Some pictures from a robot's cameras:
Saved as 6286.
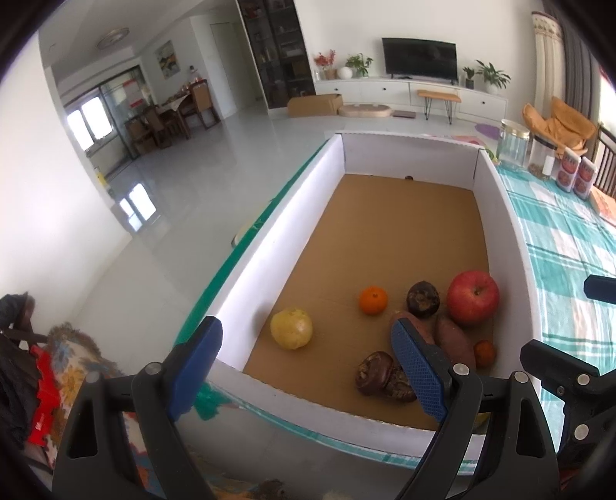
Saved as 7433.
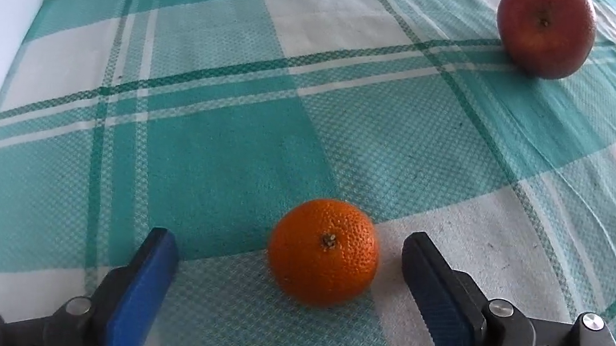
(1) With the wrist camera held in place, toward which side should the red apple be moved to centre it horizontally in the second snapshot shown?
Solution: left
